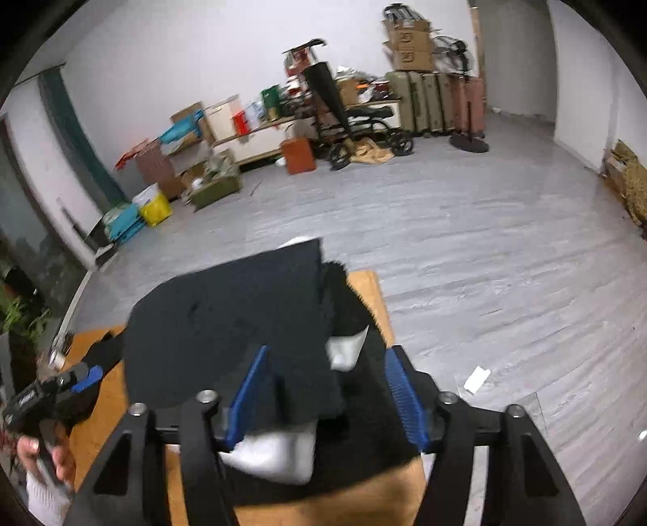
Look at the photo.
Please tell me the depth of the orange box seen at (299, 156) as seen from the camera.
From where the picture was taken, the orange box seen at (299, 156) is about 184.4 centimetres away.
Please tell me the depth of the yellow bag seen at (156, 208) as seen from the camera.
From where the picture was taken, the yellow bag seen at (156, 208) is about 196.9 centimetres away.
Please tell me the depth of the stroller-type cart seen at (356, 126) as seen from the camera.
From where the picture was taken, the stroller-type cart seen at (356, 126) is about 177.5 centimetres away.
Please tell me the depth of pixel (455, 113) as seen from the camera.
From where the picture was taken, pixel (455, 113) is about 184.0 centimetres away.
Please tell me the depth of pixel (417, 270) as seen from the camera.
From where the picture was taken, pixel (417, 270) is about 107.5 centimetres away.
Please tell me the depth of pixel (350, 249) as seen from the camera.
From where the picture was taken, pixel (350, 249) is about 125.0 centimetres away.
